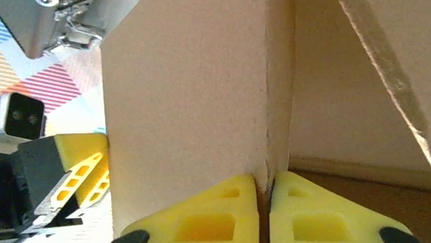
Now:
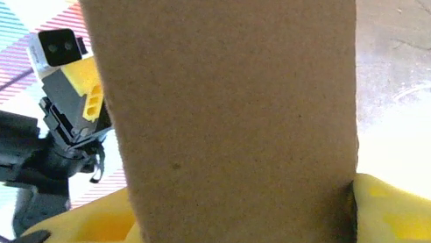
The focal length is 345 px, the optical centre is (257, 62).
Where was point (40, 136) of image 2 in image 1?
out of view
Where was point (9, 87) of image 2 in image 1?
out of view
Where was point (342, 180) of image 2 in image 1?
on the gripper
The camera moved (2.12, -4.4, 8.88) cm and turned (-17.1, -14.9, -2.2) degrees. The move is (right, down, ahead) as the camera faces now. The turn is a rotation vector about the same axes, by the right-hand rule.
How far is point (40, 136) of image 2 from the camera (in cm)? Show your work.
In image 1: out of view, so can't triangulate
Depth by eye ≈ 39.0 cm
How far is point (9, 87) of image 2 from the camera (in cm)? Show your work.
In image 1: out of view, so can't triangulate
Depth by eye ≈ 68.1 cm
